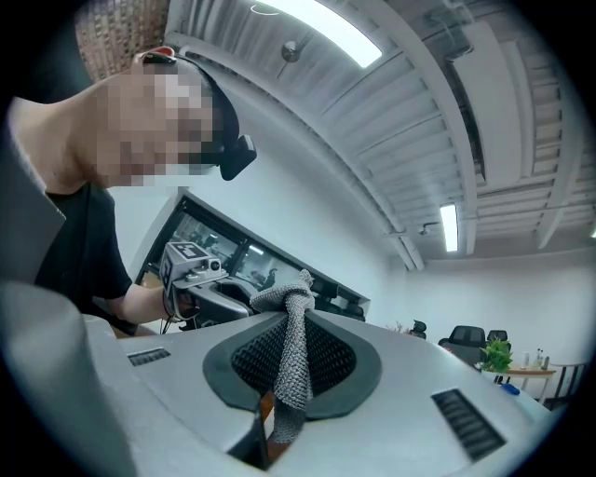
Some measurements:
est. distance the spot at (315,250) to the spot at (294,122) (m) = 1.75
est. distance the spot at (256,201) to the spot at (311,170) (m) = 1.11
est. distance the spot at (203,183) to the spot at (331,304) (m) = 2.01
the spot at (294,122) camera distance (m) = 1.39
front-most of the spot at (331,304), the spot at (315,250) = spot at (331,304)
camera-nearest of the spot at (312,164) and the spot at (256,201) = spot at (256,201)
